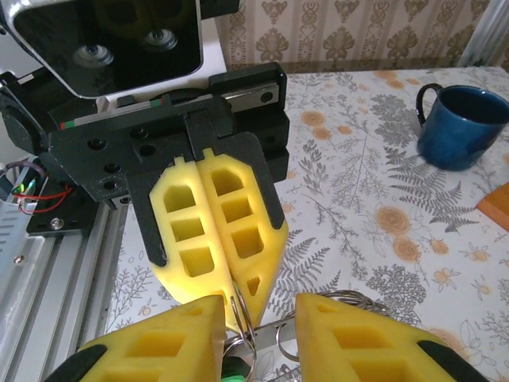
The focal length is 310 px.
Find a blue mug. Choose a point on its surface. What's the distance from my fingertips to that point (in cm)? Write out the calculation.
Where the fingertips would meet: at (260, 309), depth ≈ 9.3 cm
Blue mug: at (458, 137), depth ≈ 38.8 cm
Forward = object depth - fingertip depth = 38.8 - 9.3 = 29.5 cm
Right of the fingertips ≈ 25.3 cm
Down from the fingertips ≈ -10.3 cm
Total distance = √(forward² + right² + down²) = √(29.5² + 25.3² + (-10.3)²) = 40.2 cm
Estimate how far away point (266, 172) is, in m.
0.120
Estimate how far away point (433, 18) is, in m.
0.634
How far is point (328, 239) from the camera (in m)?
0.357
